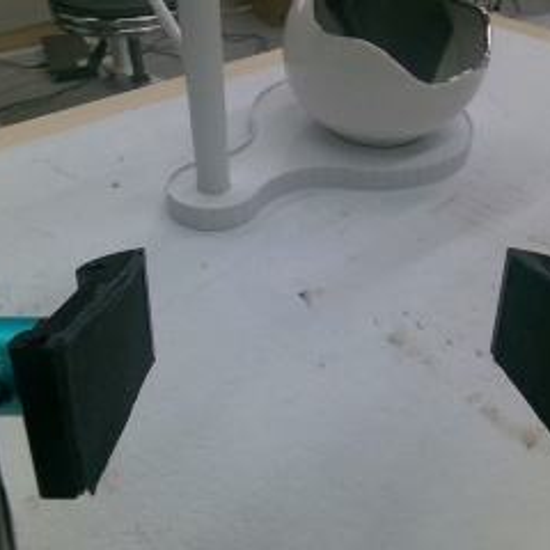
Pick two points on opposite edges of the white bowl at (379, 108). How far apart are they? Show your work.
Real size ≈ 12.0 cm
Opposite edges: (287, 73), (482, 73)
Size in the image = 482 − 287 = 195 px
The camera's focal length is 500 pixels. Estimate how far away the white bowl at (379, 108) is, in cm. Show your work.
Distance from the camera = focal length × real size ÷ size in the image = 500 × 12.0 ÷ 195 = 30.8 cm
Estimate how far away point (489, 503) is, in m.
0.182
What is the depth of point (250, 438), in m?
0.199
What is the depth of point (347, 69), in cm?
28.8
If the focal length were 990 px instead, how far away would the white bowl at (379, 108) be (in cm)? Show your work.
Distance from the camera = focal length × real size ÷ size in the image = 990 × 12.0 ÷ 195 = 60.9 cm
